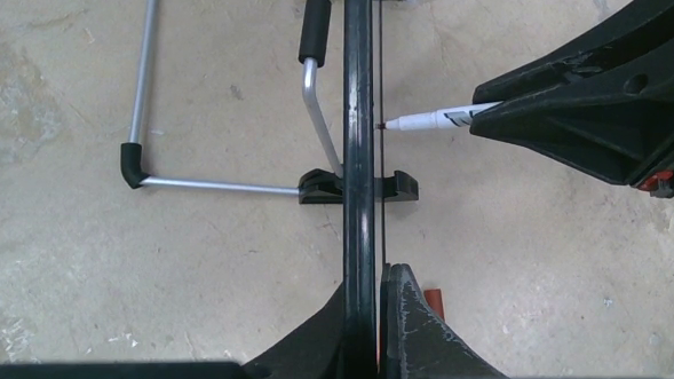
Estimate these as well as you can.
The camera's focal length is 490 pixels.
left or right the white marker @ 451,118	right
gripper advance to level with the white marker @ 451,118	4 inches
